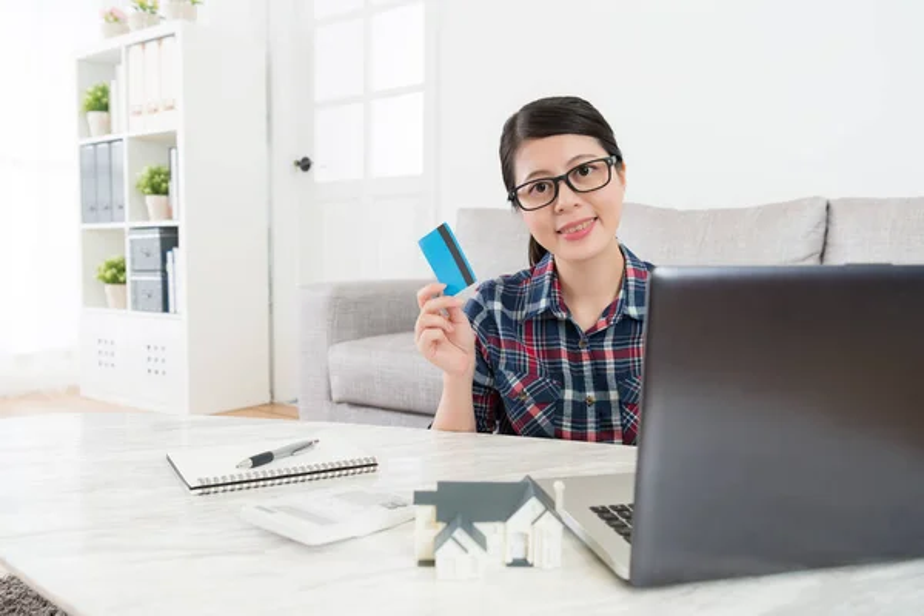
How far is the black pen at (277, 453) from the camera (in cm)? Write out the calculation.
Edge pixels: (236, 467), (318, 439)
True size across the line of sight ≈ 8.9 cm
Size in the image = √((318 - 236)² + (467 - 439)²) = 87 px
Focal length ≈ 810 px
Depth = focal length × true size / size in the image = 810 × 8.9 / 87 = 82.9 cm
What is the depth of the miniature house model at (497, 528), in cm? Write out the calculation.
Edge pixels: (415, 532), (563, 526)
True size across the line of sight ≈ 10.2 cm
Size in the image = √((563 - 415)² + (532 - 526)²) = 148 px
Depth = focal length × true size / size in the image = 810 × 10.2 / 148 = 55.8 cm
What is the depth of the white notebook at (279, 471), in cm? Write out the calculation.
Edge pixels: (175, 473), (374, 455)
True size across the line of sight ≈ 20.0 cm
Size in the image = √((374 - 175)² + (473 - 455)²) = 200 px
Depth = focal length × true size / size in the image = 810 × 20.0 / 200 = 81.0 cm
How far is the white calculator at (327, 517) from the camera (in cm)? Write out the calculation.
Edge pixels: (260, 528), (409, 499)
True size across the line of sight ≈ 12.0 cm
Size in the image = √((409 - 260)² + (528 - 499)²) = 152 px
Depth = focal length × true size / size in the image = 810 × 12.0 / 152 = 63.9 cm
